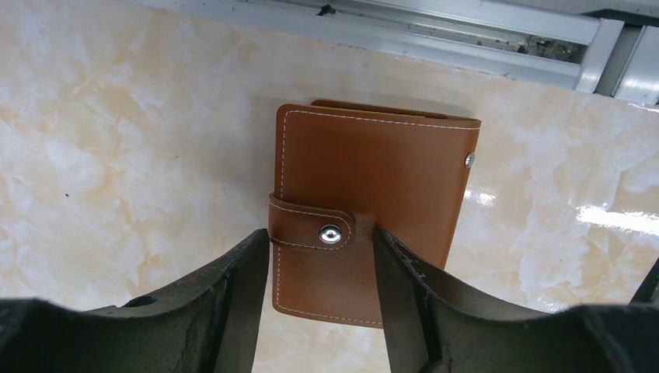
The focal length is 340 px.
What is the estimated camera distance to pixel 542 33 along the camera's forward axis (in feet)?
0.476

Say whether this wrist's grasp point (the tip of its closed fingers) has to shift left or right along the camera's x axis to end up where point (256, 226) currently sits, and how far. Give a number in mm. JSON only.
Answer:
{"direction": "left", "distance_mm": 32}

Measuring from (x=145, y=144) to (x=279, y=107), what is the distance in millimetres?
65

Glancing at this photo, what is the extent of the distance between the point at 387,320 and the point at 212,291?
6.4 cm

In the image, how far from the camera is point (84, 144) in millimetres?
155

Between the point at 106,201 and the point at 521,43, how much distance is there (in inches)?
8.19

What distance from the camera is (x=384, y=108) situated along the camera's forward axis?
0.141m

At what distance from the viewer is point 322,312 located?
16.6 cm

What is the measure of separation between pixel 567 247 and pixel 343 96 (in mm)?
130

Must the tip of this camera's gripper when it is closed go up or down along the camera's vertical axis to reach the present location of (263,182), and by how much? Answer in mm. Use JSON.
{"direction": "up", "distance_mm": 24}

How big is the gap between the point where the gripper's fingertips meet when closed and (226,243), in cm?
5.4

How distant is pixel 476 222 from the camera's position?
0.159m

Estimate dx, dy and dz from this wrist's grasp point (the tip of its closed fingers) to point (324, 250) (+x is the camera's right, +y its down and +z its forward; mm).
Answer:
(2, 7, 0)

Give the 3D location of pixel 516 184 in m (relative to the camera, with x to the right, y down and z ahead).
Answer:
(0.084, -0.002, 0.151)

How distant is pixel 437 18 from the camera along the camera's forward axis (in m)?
0.144

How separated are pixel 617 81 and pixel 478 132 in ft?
0.250

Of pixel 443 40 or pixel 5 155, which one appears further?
pixel 5 155

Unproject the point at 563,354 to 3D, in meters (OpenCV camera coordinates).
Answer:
(0.025, 0.018, 0.036)

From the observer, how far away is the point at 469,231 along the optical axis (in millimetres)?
161

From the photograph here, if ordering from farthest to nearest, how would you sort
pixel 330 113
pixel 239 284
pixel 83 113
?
pixel 83 113 > pixel 330 113 > pixel 239 284

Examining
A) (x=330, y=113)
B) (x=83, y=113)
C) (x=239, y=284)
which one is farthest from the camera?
(x=83, y=113)

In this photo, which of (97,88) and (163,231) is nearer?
(97,88)

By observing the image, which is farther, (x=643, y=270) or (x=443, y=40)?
(x=643, y=270)

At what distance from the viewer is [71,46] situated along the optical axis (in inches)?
5.51

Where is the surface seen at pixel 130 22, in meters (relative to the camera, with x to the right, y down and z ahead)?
(-0.081, -0.068, 0.136)

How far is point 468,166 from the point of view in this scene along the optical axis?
0.440 ft

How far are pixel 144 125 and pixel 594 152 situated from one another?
0.652 feet
